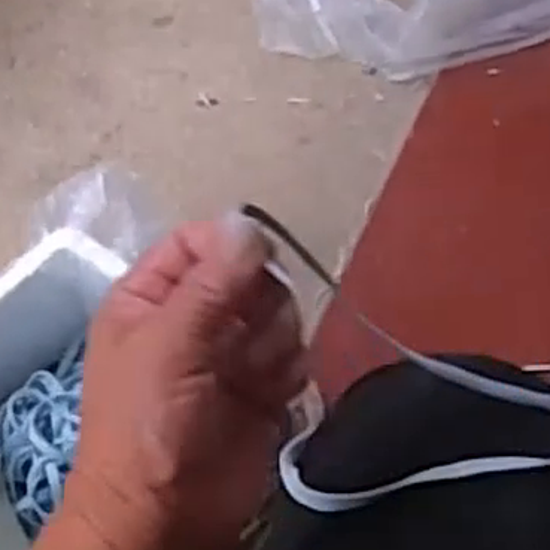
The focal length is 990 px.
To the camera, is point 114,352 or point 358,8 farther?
point 358,8

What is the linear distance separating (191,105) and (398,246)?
31.1cm

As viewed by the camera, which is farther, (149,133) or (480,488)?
(149,133)

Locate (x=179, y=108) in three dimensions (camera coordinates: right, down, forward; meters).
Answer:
(-0.111, -0.195, 1.137)

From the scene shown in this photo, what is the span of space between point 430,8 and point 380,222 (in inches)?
10.74

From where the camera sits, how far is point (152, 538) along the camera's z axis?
0.32 meters

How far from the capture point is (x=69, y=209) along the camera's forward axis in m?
0.86

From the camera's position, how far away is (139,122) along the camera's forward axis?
1.13 m

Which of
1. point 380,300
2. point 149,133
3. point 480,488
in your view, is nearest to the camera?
point 480,488

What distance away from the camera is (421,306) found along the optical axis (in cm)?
96.8

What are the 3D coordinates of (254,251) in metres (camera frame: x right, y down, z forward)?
(-0.007, -0.008, 0.346)

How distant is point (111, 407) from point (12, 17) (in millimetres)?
1017

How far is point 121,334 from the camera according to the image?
13.42 inches

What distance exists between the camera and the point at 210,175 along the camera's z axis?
3.567 ft

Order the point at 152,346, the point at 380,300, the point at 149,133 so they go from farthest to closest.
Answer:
the point at 149,133, the point at 380,300, the point at 152,346

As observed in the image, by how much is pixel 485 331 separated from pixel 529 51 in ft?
1.20

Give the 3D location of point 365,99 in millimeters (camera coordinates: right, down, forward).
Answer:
(103, -199, 1113)

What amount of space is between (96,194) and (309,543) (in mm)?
487

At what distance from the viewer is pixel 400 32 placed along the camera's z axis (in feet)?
3.64

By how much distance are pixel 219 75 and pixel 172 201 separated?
0.607 feet

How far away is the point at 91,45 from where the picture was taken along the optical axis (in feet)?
3.90

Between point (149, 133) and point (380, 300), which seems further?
point (149, 133)

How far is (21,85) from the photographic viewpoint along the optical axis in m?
1.17
